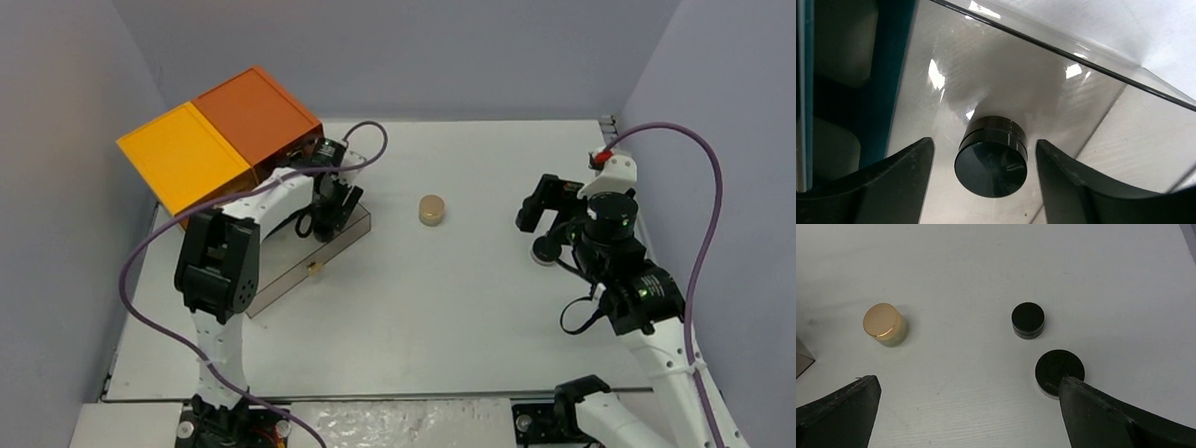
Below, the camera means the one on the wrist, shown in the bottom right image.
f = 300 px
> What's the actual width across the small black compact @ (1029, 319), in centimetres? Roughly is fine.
About 4 centimetres
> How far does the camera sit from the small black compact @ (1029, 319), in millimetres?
About 416 millimetres
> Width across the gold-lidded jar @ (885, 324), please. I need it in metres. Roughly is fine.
About 0.07 metres
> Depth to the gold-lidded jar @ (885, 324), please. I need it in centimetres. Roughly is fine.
About 45 centimetres
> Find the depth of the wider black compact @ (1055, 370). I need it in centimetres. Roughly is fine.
About 39 centimetres
